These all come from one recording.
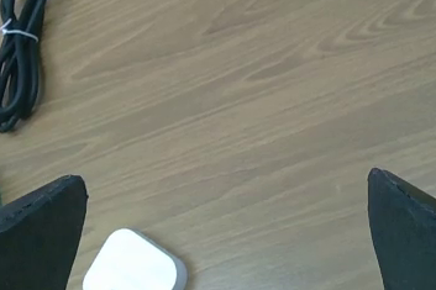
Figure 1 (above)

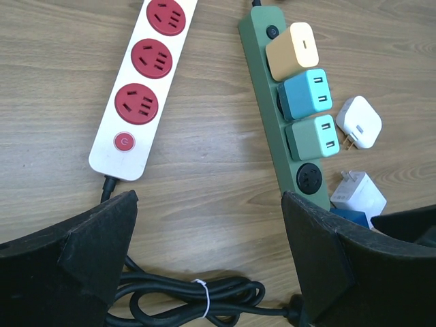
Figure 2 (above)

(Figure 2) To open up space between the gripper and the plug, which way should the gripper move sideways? Left
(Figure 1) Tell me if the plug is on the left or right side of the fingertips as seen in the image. Left
